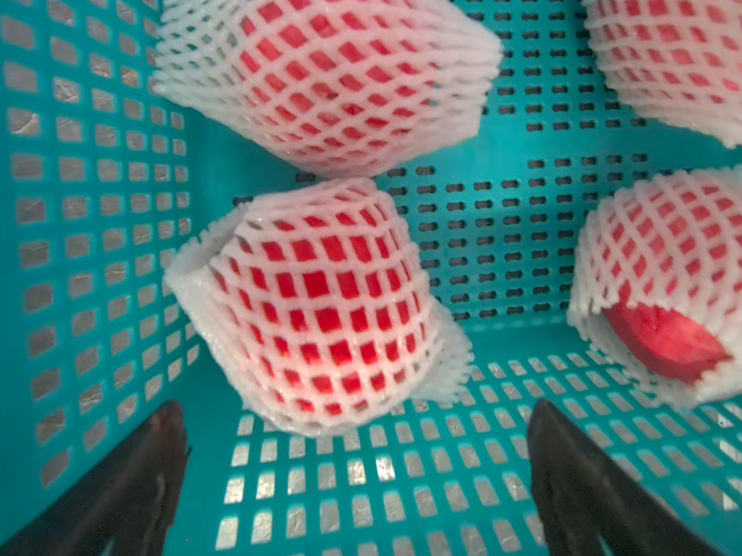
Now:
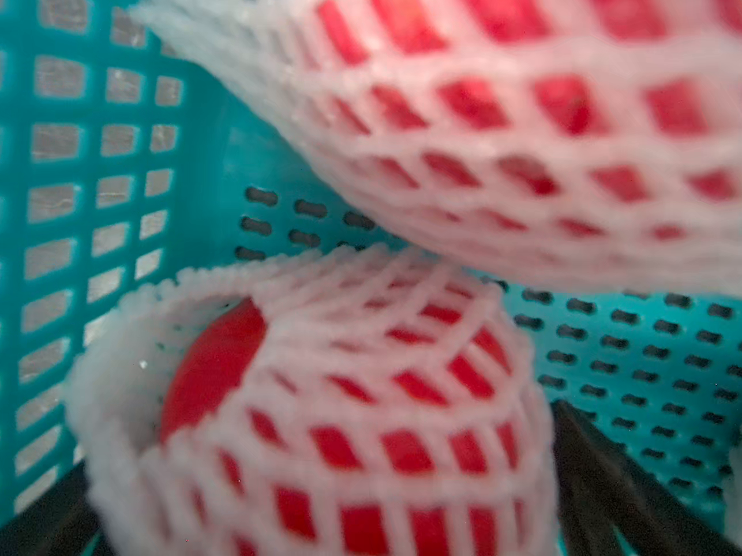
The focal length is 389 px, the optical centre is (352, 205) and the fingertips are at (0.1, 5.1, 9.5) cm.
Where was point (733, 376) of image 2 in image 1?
[561, 218]
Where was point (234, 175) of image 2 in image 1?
[221, 193]
